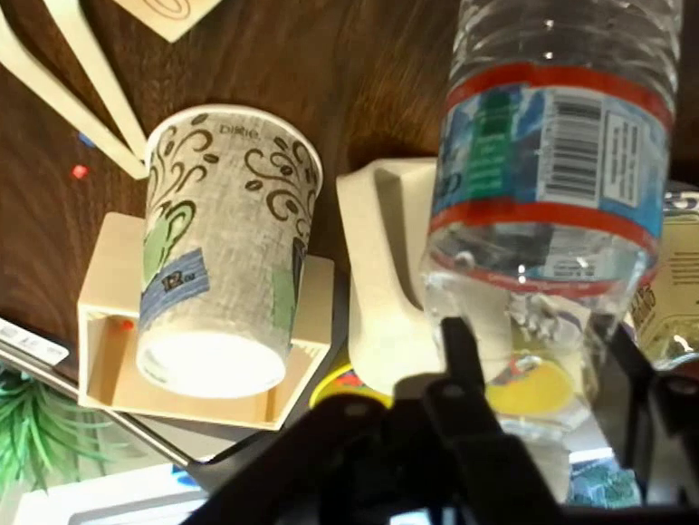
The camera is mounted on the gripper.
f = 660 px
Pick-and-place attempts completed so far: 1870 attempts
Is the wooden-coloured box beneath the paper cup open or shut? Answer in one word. Open
What distance is pixel (447,53) from the camera at, in centimetres? 29.3 centimeters
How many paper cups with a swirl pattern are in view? There is one paper cup with a swirl pattern.
Tell me the distance between pixel (167,56) and the bottle seen at (554,141). (in centimetres) 20.6 centimeters
What's the camera's distance to the bottle seen at (554,141), in centimetres? 15.1 centimeters
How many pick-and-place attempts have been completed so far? So far, 1870 attempts have been completed.
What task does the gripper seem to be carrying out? moving a plastic bottle
Quick one: depth of pixel (151,96), in centimetres? 32.0 centimeters
